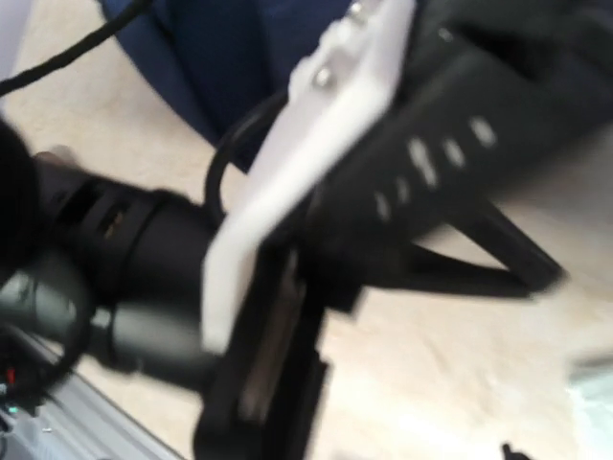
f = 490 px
Prompt: closer to camera: the spot at pixel 126,69 or the spot at pixel 333,139?
[A] the spot at pixel 126,69 [B] the spot at pixel 333,139
Response: B

Prompt: Which is farther from the spot the photo was taken from, the spot at pixel 258,279 or the spot at pixel 404,105?
[A] the spot at pixel 404,105 [B] the spot at pixel 258,279
Response: B

Prompt: the camera and the spot at pixel 455,435 less than 10 cm apart?
[A] No [B] Yes
Response: A

Prompt: How far is the spot at pixel 333,139 away from the spot at pixel 404,105? A rough figure will do.
Response: 1 cm.

Prompt: Let me know whether the spot at pixel 192,294 is farther from the camera than 6 cm.
[A] Yes [B] No
Response: A

